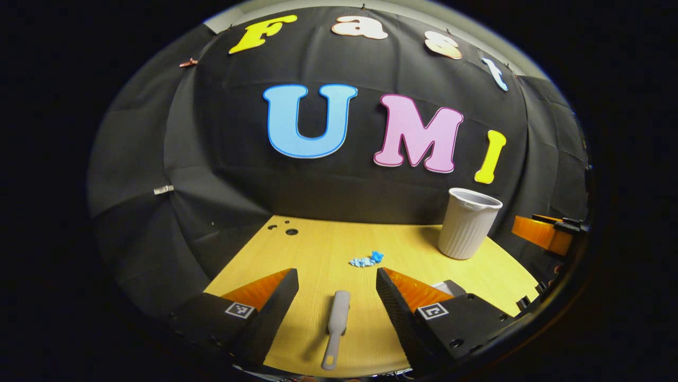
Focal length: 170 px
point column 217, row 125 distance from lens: 50.6 cm
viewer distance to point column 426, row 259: 50.3 cm
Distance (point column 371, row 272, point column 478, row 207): 38.6 cm
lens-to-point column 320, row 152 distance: 56.2 cm
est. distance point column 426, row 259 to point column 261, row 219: 71.6 cm
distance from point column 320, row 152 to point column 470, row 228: 57.9 cm
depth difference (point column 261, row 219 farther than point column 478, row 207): 35.9 cm
